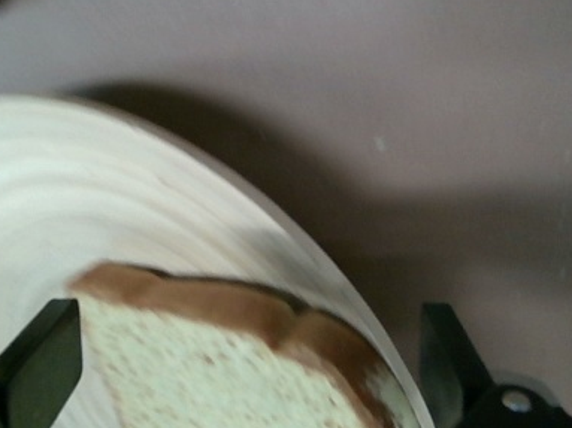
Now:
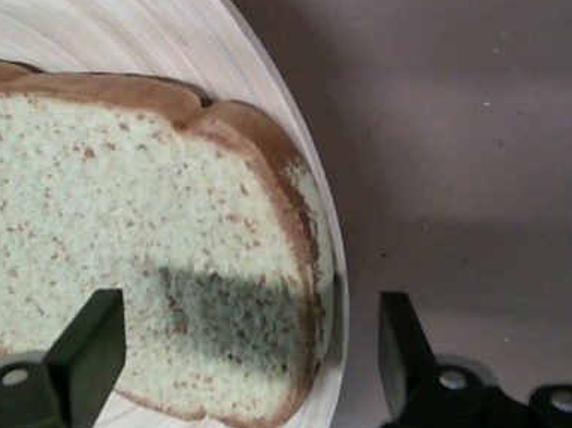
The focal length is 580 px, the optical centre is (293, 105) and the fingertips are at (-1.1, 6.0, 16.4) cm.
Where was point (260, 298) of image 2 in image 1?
out of view
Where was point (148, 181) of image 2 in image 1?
[256, 386]
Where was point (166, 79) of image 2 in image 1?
[262, 288]
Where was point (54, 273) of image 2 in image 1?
out of view
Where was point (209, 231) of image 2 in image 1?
out of view
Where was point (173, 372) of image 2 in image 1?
out of view
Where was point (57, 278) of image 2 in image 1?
out of view
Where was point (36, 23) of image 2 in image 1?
[157, 238]
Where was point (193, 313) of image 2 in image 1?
out of view
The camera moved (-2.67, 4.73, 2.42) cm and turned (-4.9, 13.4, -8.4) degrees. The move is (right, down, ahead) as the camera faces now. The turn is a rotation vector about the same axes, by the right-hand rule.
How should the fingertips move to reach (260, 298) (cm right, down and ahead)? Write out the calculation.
Same point in image 1: out of view, so can't triangulate
Depth by eye: about 15.1 cm
Right of the camera = (x - centre x) * depth / focal length = (260 - 293) * 15.1 / 580 = -0.9 cm
Down from the camera = (y - centre y) * depth / focal length = (298 - 105) * 15.1 / 580 = 5.0 cm
Offset = (right, down, depth) - fingertips = (-0.9, 5.0, 15.1) - (-1.1, 6.0, 16.4) = (0.2, -1.0, -1.3) cm
Between the fingers? maybe
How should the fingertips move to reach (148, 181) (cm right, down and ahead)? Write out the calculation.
Same point in image 1: (256, 386)
Lens distortion: small
Without the rotation = (256, 386) rotated by (4.9, -13.4, 8.4) degrees = (81, 321)
Disparity in y = 321 - 181 = 140 px
Pixels from centre = 321 - 105 = 216 px
Depth = (focal length * move down - pixels from centre * move ahead) / disparity = (580 * 4.73 - 216 * 2.42) / 140 = (2743.4 - 522.72) / 140 = 2220.68 / 140 = 15.9 cm
Right of the camera = (x - centre x) * depth / focal length = (148 - 293) * 15.9 / 580 = -4.0 cm
Down from the camera = (y - centre y) * depth / focal length = (181 - 105) * 15.9 / 580 = 2.1 cm
Offset = (right, down, depth) - fingertips = (-4.0, 2.1, 15.9) - (-1.1, 6.0, 16.4) = (-2.9, -3.9, -0.5) cm
Between the fingers? no
